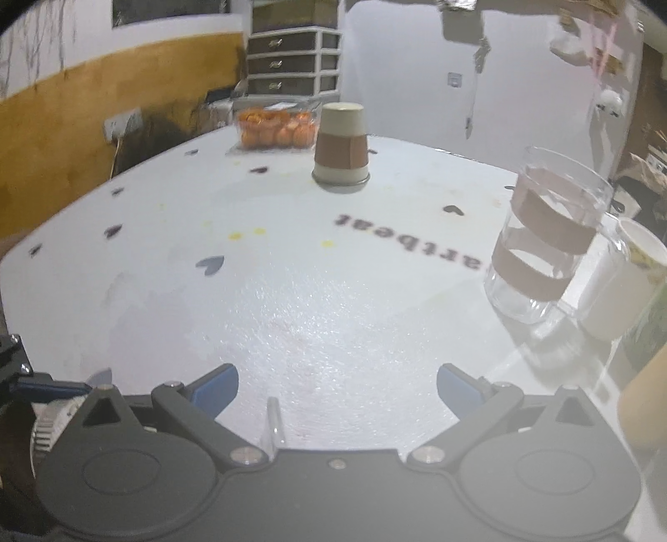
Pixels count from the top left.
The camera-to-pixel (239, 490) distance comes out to 4.6cm.
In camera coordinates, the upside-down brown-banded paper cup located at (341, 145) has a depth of 37.0cm.
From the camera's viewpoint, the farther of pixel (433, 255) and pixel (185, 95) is pixel (185, 95).
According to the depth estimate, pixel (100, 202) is 39.8cm from the camera.
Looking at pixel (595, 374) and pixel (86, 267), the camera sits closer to pixel (595, 374).
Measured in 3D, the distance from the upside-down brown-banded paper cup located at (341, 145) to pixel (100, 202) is 41.5cm.
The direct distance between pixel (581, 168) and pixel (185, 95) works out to 140.8cm.
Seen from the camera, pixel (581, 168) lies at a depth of 17.7cm.
